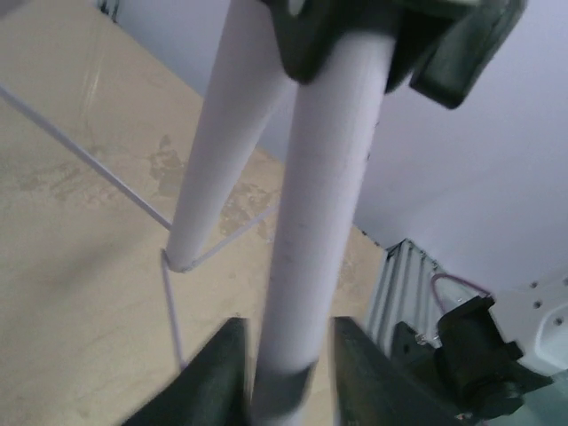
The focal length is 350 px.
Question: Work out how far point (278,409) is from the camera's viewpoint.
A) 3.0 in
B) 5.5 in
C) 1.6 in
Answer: A) 3.0 in

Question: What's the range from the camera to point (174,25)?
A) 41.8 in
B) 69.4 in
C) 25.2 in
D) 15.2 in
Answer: C) 25.2 in

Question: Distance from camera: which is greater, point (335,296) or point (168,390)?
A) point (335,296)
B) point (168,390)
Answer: A) point (335,296)

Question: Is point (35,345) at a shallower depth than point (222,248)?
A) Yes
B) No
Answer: A) Yes

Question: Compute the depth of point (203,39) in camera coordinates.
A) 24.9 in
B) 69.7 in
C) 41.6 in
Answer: A) 24.9 in

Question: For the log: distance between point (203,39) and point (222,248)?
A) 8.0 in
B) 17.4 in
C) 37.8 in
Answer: B) 17.4 in

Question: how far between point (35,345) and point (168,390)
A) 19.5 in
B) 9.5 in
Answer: B) 9.5 in

